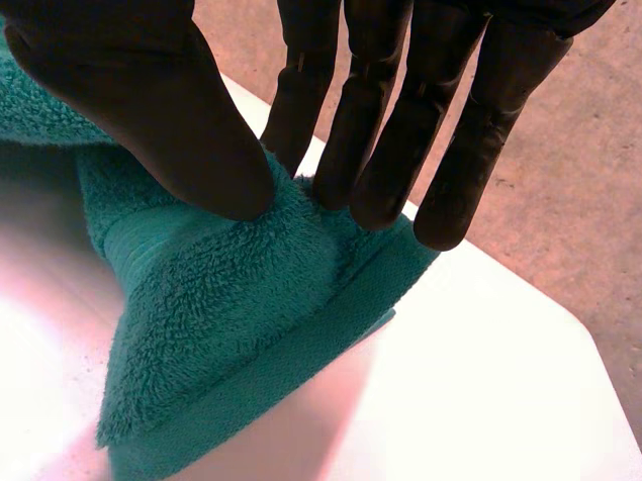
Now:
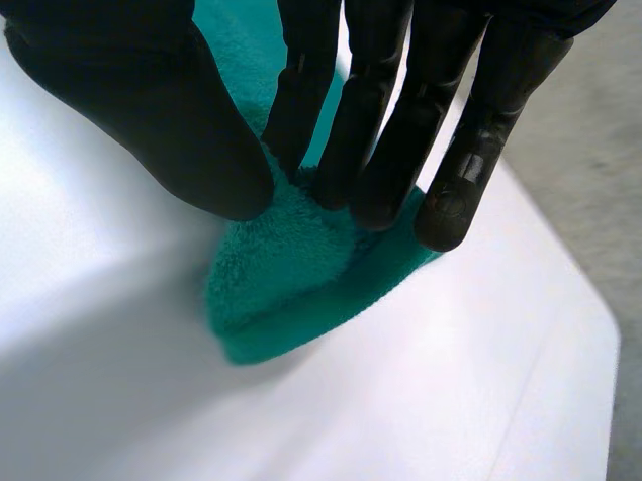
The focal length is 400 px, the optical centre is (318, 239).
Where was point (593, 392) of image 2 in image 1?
[599, 404]
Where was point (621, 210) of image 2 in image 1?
[537, 215]
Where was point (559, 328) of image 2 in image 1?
[537, 349]
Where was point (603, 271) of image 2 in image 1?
[546, 276]
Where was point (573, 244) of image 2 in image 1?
[510, 259]
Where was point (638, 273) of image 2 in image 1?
[577, 267]
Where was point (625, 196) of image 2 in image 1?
[534, 201]
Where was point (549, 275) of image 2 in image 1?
[503, 297]
